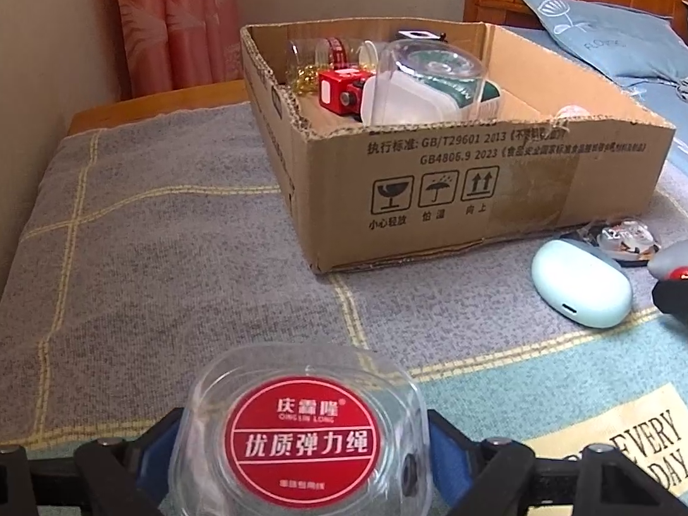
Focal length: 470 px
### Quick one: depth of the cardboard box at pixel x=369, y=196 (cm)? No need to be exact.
20cm

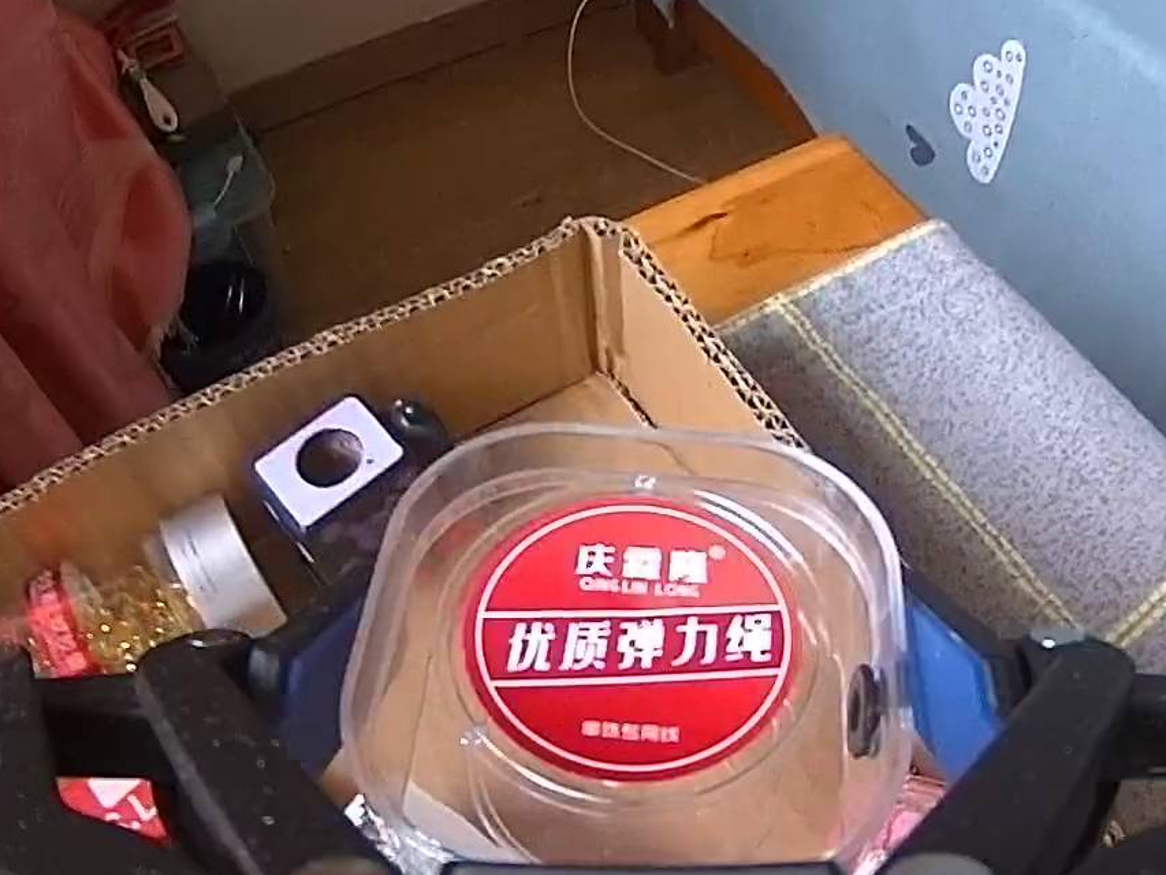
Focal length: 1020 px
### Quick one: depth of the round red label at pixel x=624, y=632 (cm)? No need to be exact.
12cm

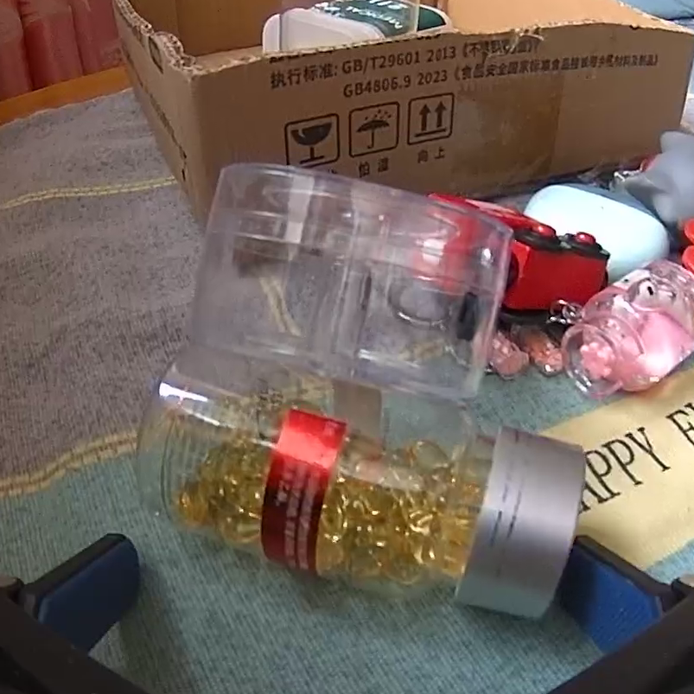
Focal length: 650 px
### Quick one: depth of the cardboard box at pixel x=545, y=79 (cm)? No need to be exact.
23cm

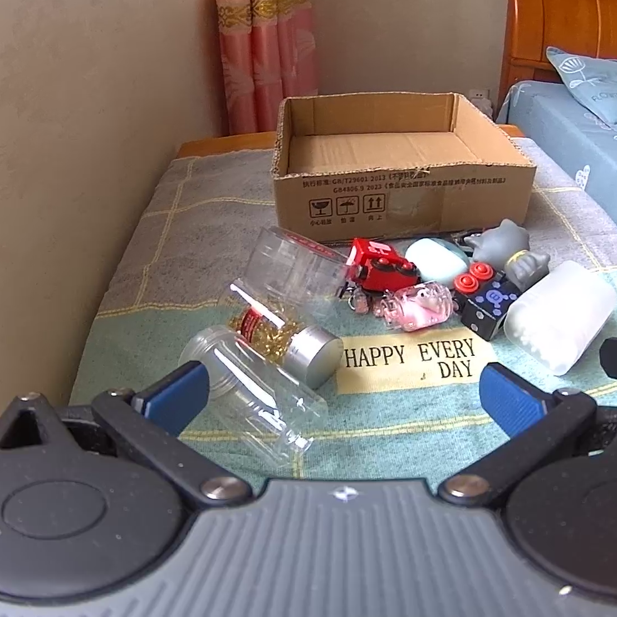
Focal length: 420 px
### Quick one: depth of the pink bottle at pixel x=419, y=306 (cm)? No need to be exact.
31cm

